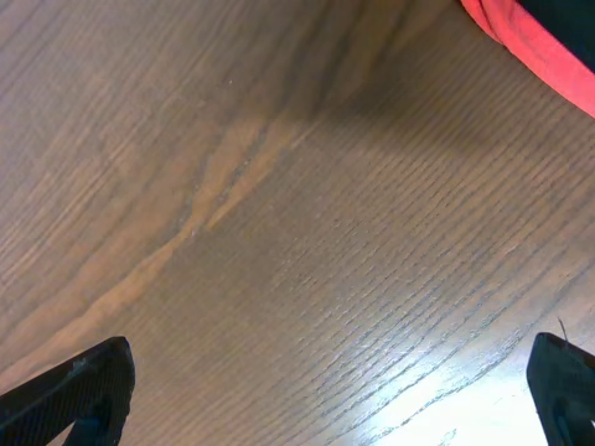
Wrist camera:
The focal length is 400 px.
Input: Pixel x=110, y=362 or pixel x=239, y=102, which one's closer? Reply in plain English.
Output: Measured from the camera, the closer of pixel x=239, y=102 and pixel x=110, y=362 is pixel x=110, y=362.
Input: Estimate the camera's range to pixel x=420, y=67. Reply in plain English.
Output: Pixel x=420, y=67 appears at a camera distance of 215 millimetres.
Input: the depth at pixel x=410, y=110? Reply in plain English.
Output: In camera coordinates, pixel x=410, y=110 has a depth of 218 millimetres.
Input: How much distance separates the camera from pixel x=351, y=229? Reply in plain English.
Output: The distance between the camera and pixel x=351, y=229 comes out to 232 millimetres.
